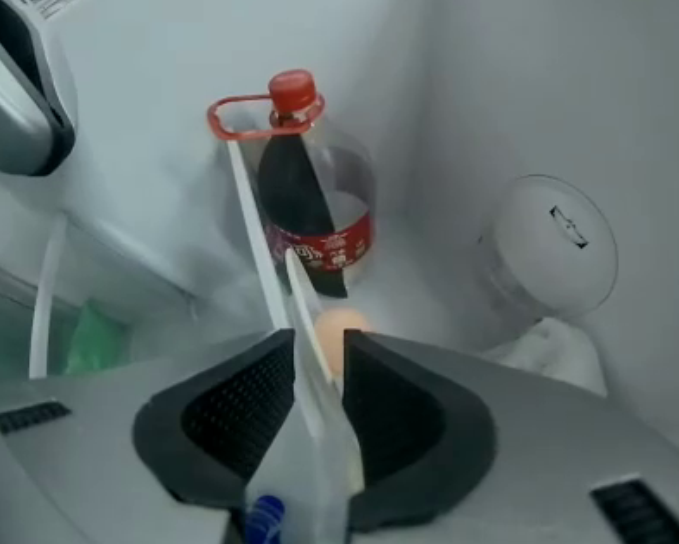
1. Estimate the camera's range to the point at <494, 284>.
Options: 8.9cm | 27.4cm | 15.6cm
27.4cm
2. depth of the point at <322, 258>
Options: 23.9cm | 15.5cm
23.9cm
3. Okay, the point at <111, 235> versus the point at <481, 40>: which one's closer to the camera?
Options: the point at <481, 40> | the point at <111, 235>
the point at <481, 40>
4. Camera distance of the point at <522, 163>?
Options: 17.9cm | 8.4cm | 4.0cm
17.9cm
